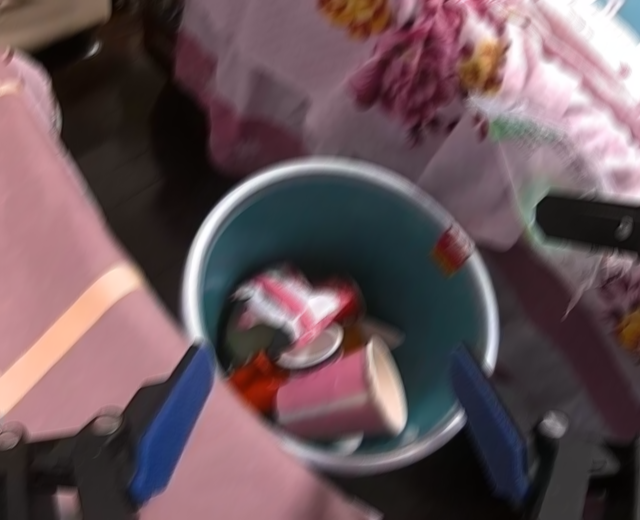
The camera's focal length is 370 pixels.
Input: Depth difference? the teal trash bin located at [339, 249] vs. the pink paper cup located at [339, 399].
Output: 12.2 cm
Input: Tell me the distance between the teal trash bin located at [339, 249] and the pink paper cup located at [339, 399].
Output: 16.5 cm
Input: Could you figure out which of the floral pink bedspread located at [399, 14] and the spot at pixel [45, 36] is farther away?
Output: the spot at pixel [45, 36]
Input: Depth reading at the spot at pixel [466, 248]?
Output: 29.5 cm
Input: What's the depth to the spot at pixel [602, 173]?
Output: 11.4 cm
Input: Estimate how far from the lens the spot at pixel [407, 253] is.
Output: 34.5 cm
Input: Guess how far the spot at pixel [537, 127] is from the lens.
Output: 11.5 cm
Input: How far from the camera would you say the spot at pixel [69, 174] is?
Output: 18.6 cm
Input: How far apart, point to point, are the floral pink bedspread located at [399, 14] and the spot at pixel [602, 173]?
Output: 25.1 cm
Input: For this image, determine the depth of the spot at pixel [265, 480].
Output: 13.8 cm
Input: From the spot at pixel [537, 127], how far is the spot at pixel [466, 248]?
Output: 19.0 cm
